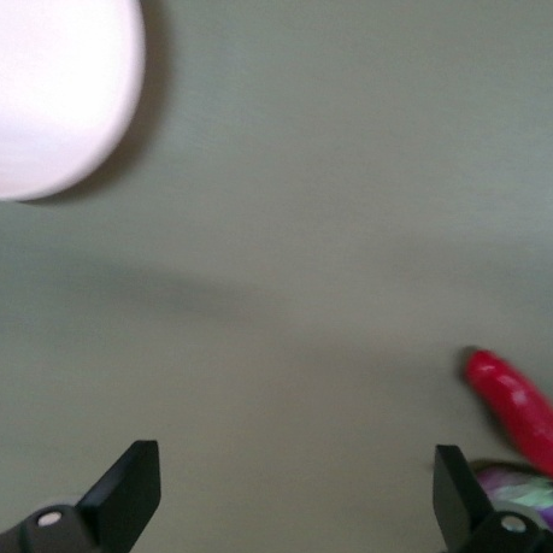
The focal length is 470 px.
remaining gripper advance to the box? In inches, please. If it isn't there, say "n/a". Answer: n/a
Point to the chili, then give the depth in inches. If it isn't there, say "n/a". Answer: (535, 419), 12.8 in
